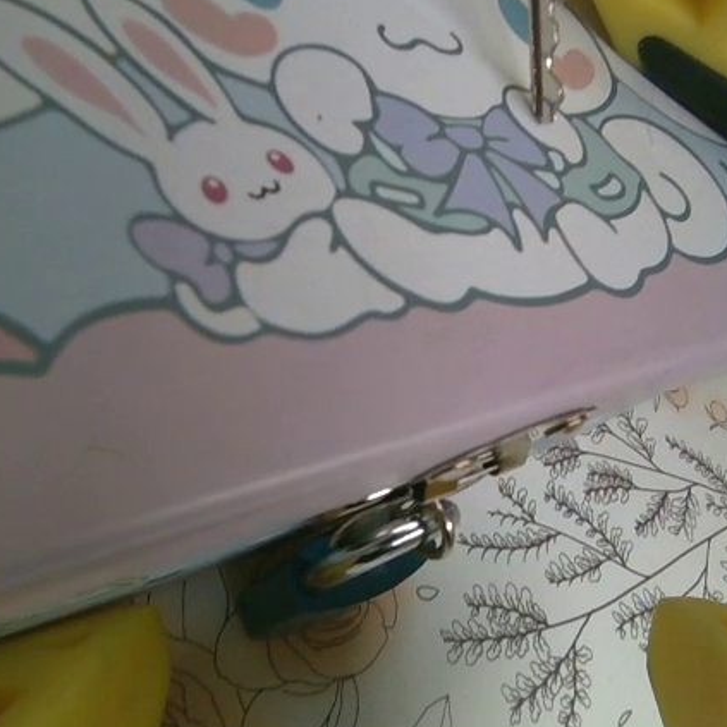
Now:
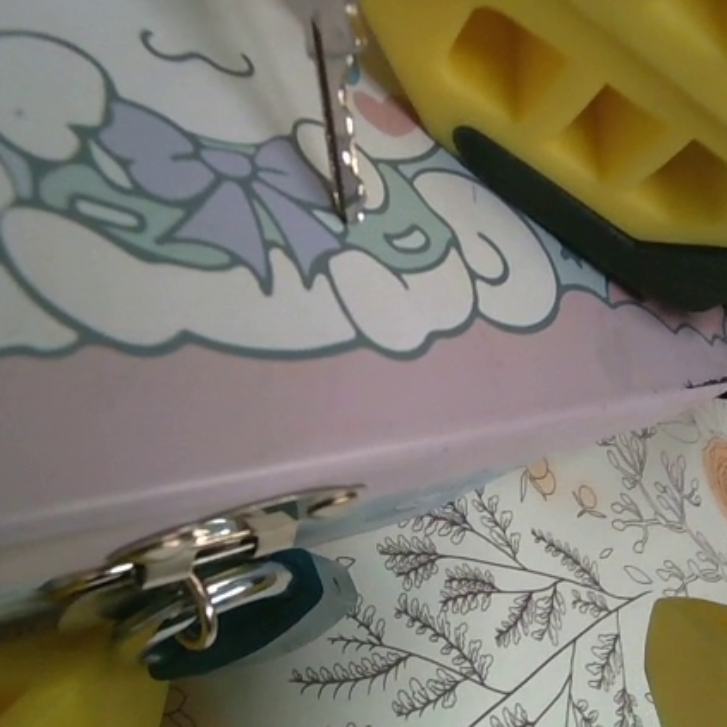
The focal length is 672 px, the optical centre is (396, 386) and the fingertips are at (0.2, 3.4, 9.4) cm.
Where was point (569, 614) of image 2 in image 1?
[704, 515]
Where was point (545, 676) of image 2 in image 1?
[682, 566]
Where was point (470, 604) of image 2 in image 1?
[610, 496]
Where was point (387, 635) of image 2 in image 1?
[538, 514]
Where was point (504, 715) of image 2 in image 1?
[644, 595]
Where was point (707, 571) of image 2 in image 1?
out of view
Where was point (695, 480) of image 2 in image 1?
out of view
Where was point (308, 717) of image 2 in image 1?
[474, 573]
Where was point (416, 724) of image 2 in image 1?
[566, 591]
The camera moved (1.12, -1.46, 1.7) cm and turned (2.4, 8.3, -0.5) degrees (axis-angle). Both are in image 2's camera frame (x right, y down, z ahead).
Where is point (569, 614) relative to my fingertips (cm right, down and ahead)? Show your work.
Same point in image 1: (704, 515)
Lens distortion: small
With the camera's turn undone = (704, 515) rotated by (-2.4, -8.3, 0.5) degrees = (594, 539)
Parallax in y = 539 − 614 = -75 px
Pixels from centre = 539 − 386 = 153 px
Depth = (focal length × move down − pixels from centre × move ahead) / parallax = (672 × (-1.46) − 153 × 1.7) / (-75) = (-981.12 − 260.1) / (-75) = -1241.22 / (-75) = 16.5 cm
Right of the camera = (x − centre x) × depth / focal length = (569 − 396) × 16.5 / 672 = 4.2 cm
Down from the camera = (y − centre y) × depth / focal length = (614 − 386) × 16.5 / 672 = 5.6 cm
Offset = (right, down, depth) − fingertips = (4.2, 5.6, 16.5) − (0.2, 3.4, 9.4) = (4.0, 2.2, 7.1) cm
Between the fingers? no
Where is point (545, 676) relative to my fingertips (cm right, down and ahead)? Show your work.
Same point in image 1: (682, 566)
Lens distortion: small
With the camera's turn undone = (682, 566) rotated by (-2.4, -8.3, 0.5) degrees = (574, 589)
Parallax in y = 589 − 676 = -87 px
Pixels from centre = 589 − 386 = 203 px
Depth = (focal length × move down − pixels from centre × move ahead) / parallax = (672 × (-1.46) − 203 × 1.7) / (-87) = (-981.12 − 345.1) / (-87) = -1326.22 / (-87) = 15.2 cm
Right of the camera = (x − centre x) × depth / focal length = (545 − 396) × 15.2 / 672 = 3.4 cm
Down from the camera = (y − centre y) × depth / focal length = (676 − 386) × 15.2 / 672 = 6.6 cm
Offset = (right, down, depth) − fingertips = (3.4, 6.6, 15.2) − (0.2, 3.4, 9.4) = (3.2, 3.2, 5.8) cm
Between the fingers? no
